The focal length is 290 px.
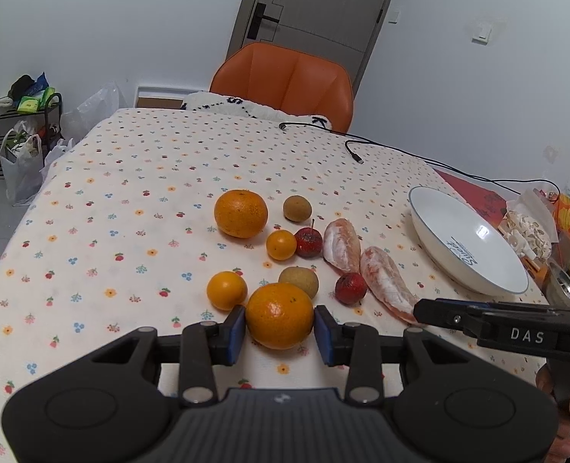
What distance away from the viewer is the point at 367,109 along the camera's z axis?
1636 mm

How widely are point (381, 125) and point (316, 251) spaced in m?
1.53

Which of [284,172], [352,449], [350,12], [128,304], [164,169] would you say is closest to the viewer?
[352,449]

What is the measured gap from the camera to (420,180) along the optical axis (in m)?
0.53

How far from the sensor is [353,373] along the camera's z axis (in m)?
0.07

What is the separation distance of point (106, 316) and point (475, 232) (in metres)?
0.47

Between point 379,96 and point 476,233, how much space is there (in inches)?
56.87

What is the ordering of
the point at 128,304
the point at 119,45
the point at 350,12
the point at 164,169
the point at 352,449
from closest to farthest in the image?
the point at 352,449 < the point at 128,304 < the point at 164,169 < the point at 119,45 < the point at 350,12

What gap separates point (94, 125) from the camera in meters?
1.16

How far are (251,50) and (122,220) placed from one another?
88.1 cm

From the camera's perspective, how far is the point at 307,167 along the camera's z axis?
0.40 m

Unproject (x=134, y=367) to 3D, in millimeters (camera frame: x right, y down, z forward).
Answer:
(-42, 38, 65)

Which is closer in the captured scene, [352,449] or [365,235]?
[352,449]

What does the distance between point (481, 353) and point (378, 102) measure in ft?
5.42

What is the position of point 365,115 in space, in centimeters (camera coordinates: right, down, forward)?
(51.1, -74.2, 166.0)

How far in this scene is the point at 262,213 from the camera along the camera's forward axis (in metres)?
0.23

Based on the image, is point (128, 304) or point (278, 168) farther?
point (278, 168)

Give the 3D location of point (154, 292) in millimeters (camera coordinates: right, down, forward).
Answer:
(-85, 39, 170)

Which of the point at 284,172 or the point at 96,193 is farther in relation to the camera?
the point at 284,172

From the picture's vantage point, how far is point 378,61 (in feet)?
4.95

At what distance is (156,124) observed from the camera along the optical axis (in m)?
0.39

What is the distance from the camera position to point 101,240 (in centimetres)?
18.7

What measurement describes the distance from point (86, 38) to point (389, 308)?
188.4cm
